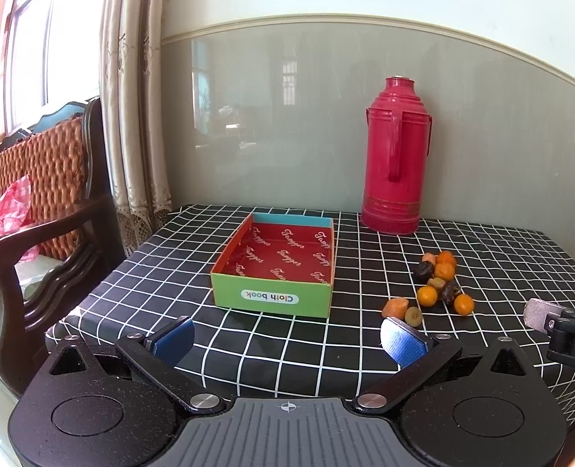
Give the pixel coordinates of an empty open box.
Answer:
(277, 269)

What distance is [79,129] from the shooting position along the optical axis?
2.221ft

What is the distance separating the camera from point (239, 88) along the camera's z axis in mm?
695

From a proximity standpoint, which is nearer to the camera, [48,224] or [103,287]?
[103,287]

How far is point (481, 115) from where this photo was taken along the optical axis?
0.588 m

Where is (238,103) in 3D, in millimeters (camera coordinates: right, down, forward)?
(-133, -355, 712)

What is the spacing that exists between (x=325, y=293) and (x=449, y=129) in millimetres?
586

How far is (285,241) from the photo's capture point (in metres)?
0.579

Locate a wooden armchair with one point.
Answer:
(41, 200)

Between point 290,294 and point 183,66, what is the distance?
725mm

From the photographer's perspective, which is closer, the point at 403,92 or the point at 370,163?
the point at 403,92

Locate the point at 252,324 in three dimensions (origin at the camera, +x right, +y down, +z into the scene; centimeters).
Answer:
(-4.5, 11.9, 35.7)

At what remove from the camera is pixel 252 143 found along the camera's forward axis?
74.7 cm

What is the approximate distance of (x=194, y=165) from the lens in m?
0.799

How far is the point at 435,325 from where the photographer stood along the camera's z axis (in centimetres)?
34.3

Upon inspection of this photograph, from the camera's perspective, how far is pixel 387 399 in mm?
58

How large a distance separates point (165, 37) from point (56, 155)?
0.534 metres

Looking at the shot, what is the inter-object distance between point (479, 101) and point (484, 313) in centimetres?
56.8
